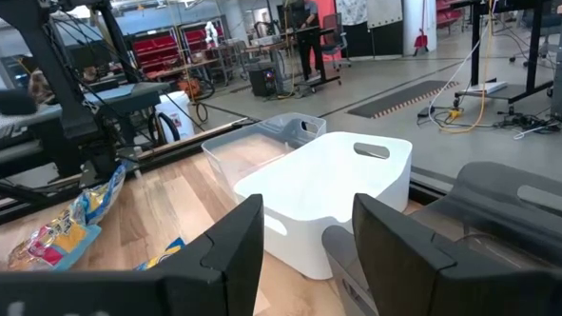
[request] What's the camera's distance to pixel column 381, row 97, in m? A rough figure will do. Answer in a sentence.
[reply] Looking through the camera, pixel column 381, row 97 is about 3.28 m away.
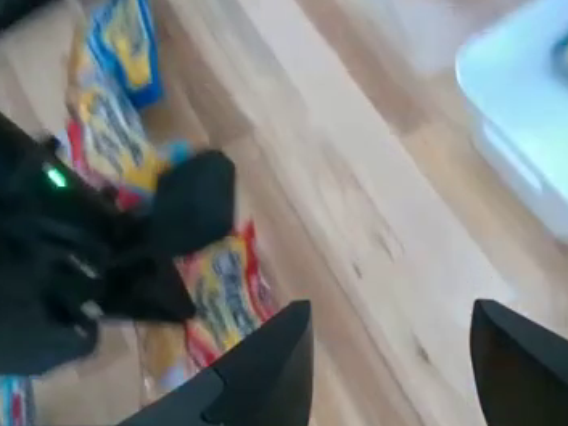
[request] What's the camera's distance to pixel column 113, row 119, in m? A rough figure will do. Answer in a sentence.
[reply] Looking through the camera, pixel column 113, row 119 is about 0.43 m away.
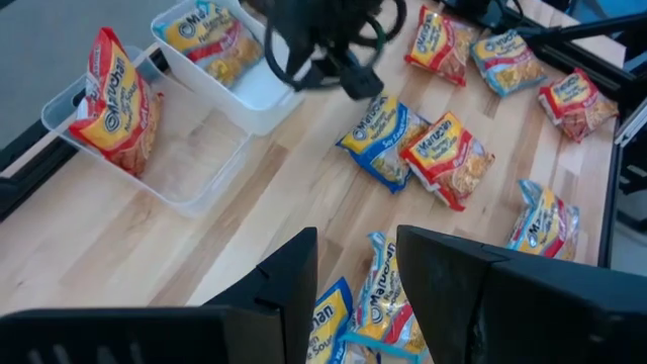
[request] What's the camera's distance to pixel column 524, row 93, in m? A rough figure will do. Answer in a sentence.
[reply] Looking through the camera, pixel column 524, row 93 is about 0.63 m away.
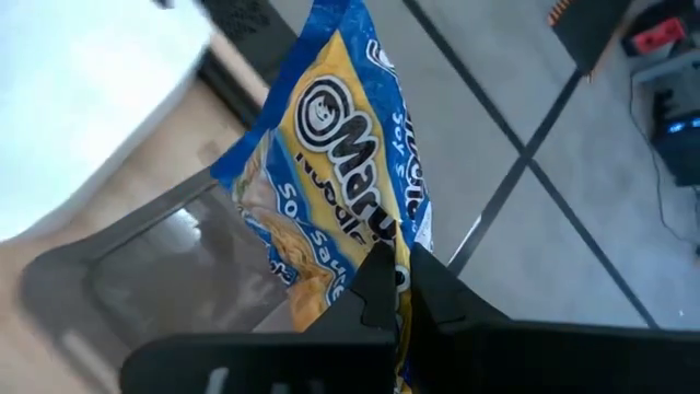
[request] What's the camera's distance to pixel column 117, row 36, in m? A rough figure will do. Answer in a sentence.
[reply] Looking through the camera, pixel column 117, row 36 is about 0.27 m away.
